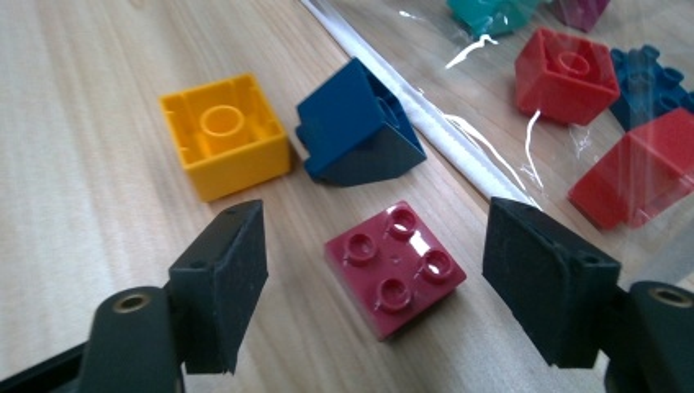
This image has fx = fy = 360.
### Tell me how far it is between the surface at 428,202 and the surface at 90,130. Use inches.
5 in

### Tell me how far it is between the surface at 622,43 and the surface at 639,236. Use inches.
5 in

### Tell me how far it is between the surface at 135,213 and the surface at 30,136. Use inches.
2 in

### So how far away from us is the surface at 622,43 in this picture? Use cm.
19 cm

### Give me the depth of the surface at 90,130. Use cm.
13 cm

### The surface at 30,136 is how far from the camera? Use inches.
5 in

